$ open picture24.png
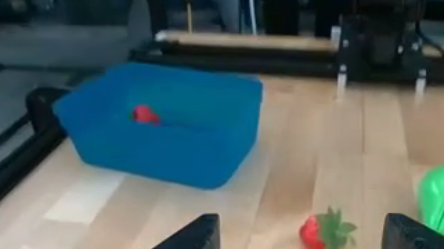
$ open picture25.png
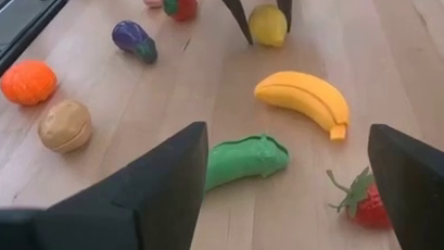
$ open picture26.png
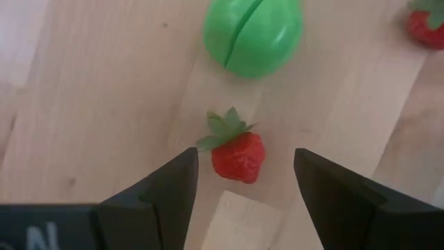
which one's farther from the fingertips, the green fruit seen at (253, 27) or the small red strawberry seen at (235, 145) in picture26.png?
green fruit
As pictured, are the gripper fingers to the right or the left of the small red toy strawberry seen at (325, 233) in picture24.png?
left
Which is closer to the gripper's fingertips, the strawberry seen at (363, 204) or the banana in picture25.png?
strawberry
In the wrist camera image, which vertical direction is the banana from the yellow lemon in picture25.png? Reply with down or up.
down
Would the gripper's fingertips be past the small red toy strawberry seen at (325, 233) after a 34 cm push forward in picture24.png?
yes
